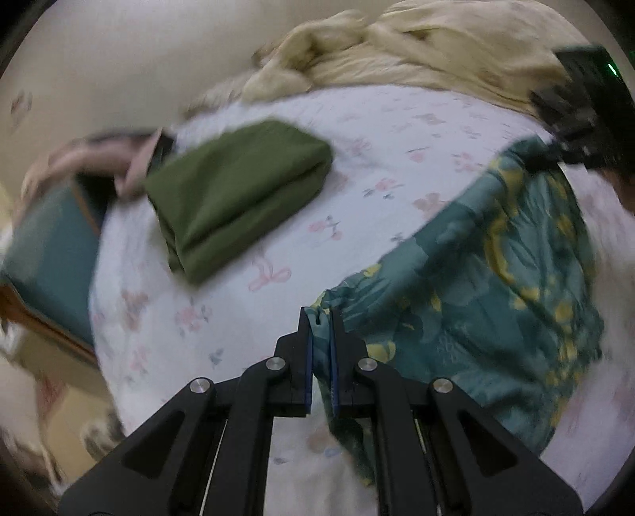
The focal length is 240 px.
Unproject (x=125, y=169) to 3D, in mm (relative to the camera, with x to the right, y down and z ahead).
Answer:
(-540, -241, 495)

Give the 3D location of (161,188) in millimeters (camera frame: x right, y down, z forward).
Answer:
(-232, -99, 298)

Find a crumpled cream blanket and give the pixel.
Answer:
(417,52)

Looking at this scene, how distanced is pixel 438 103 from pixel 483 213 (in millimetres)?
448

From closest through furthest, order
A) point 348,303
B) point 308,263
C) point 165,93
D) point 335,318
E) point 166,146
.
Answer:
point 335,318
point 348,303
point 308,263
point 166,146
point 165,93

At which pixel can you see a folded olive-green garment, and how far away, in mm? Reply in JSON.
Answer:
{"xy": [238, 195], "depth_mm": 288}

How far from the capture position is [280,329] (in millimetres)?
212

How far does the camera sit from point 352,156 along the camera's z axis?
0.361m

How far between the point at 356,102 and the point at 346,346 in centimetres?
59.0

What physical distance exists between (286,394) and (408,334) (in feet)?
0.267

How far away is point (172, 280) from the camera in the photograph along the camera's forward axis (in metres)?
0.284

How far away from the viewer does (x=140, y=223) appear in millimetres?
396

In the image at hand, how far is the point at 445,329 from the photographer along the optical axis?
0.401 feet

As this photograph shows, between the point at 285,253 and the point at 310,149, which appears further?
the point at 310,149

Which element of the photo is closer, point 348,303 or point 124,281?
point 348,303

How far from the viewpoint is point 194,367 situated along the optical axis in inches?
7.90

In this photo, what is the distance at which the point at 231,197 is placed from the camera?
0.940ft

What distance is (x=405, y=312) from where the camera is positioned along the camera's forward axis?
0.124m

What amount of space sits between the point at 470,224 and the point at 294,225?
0.203 metres
